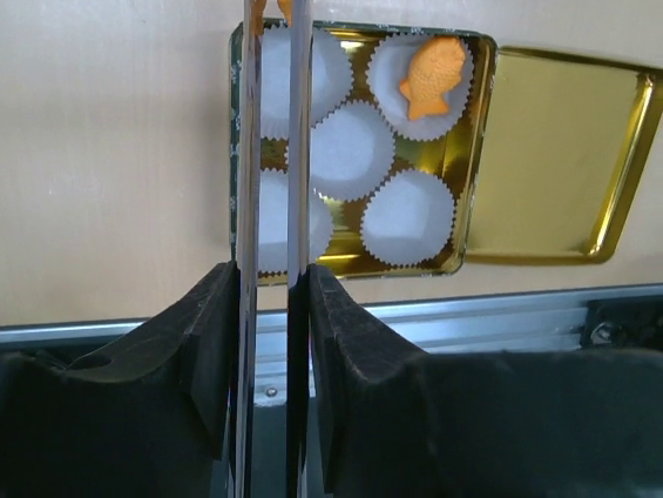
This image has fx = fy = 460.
The estimated length of the orange fish-shaped cookie at (434, 72) is fifty-six millimetres.
Measured point to point, the orange fish-shaped cookie at (434, 72) and the square gold tin at (557, 163) are one hundred sixty-four millimetres apart.
